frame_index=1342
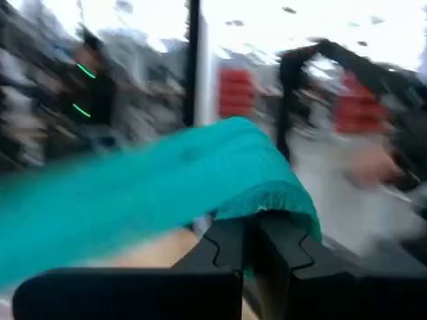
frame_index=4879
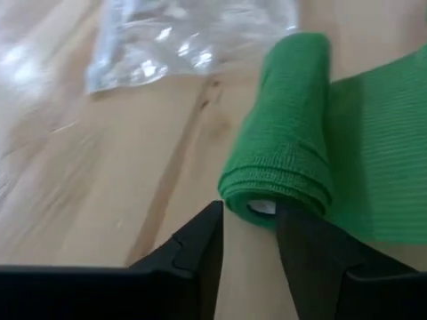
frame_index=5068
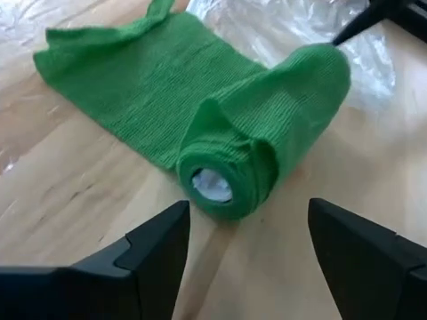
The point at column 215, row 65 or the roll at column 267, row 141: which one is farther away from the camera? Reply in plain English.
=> The farther one is the point at column 215, row 65.
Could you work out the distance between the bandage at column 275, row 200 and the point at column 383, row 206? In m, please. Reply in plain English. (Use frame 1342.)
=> The distance is about 3.25 m.
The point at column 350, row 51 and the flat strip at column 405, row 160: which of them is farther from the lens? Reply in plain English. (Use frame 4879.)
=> The point at column 350, row 51, it's more distant.
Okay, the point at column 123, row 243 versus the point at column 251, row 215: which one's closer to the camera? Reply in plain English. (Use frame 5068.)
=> Pretty sure it's the point at column 123, row 243.
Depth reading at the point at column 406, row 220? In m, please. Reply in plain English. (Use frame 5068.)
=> Depth: 0.17 m.
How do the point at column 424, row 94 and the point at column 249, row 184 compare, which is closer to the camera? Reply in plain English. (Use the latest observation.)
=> The point at column 249, row 184 sits closer.
